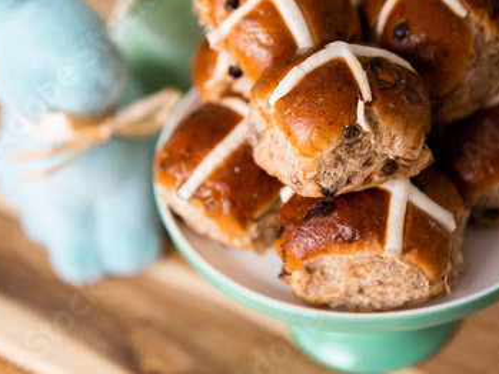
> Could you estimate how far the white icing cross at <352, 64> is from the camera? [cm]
34.6 centimetres
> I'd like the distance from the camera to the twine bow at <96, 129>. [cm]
42.8 centimetres
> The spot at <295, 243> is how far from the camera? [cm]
35.6 centimetres
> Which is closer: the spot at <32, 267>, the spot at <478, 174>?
the spot at <478, 174>
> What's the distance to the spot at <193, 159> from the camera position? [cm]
38.4 centimetres
